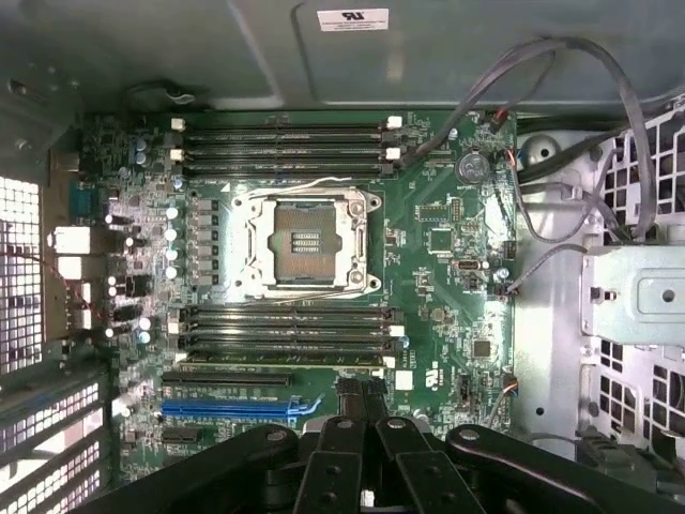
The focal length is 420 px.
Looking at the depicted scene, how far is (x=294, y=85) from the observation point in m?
0.256

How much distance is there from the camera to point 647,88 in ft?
0.819

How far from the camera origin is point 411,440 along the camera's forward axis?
10.1cm

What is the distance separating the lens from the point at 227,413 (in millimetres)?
291

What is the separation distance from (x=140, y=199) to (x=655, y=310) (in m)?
0.321

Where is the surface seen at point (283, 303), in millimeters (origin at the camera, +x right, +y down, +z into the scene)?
(-41, 29, 294)

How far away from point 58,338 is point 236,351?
11.7 cm

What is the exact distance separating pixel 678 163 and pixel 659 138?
23mm

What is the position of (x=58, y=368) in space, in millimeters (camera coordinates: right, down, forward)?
(-189, 71, 279)

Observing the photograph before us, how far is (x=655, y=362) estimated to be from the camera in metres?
0.242

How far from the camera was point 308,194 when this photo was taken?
0.954 ft

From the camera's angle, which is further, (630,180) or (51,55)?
(630,180)

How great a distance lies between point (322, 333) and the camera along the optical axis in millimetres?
293

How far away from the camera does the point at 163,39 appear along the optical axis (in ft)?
0.677

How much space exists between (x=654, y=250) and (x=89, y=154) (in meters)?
0.352

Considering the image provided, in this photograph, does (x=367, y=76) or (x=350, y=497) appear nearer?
(x=350, y=497)

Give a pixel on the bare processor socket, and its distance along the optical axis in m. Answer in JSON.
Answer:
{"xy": [303, 244], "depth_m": 0.291}
